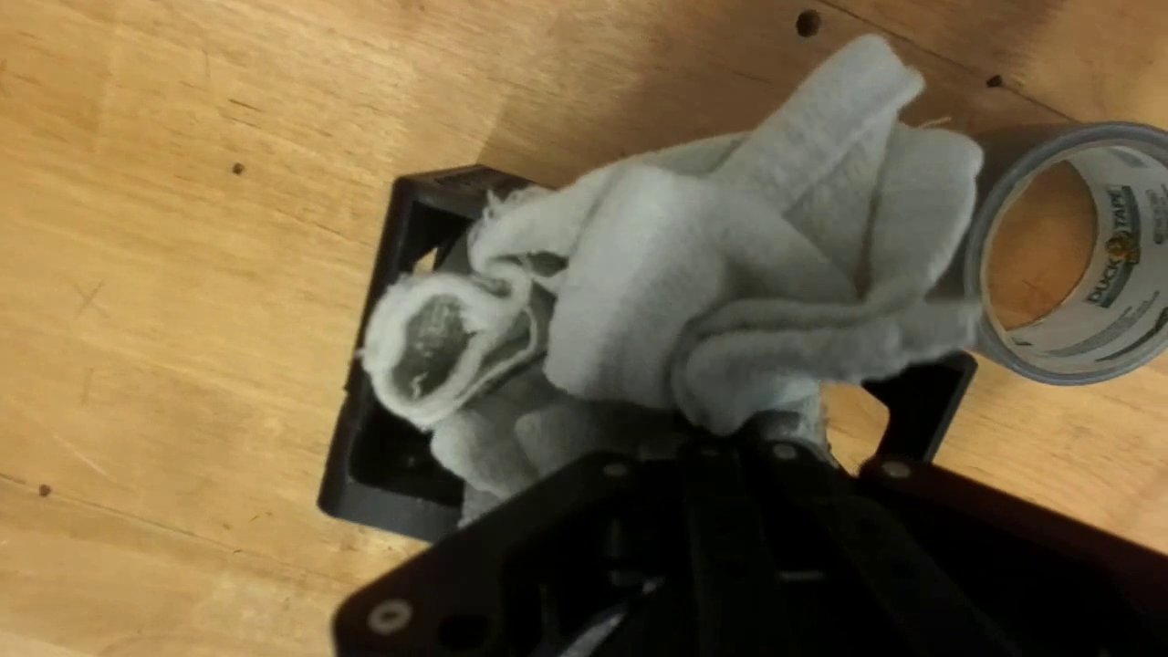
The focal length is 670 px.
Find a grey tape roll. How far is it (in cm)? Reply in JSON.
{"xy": [1100, 334], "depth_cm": 25.9}
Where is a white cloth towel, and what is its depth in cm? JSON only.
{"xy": [715, 276], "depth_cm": 13.2}
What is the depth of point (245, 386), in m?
0.285
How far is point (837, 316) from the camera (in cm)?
12.4
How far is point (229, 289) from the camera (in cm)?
27.4
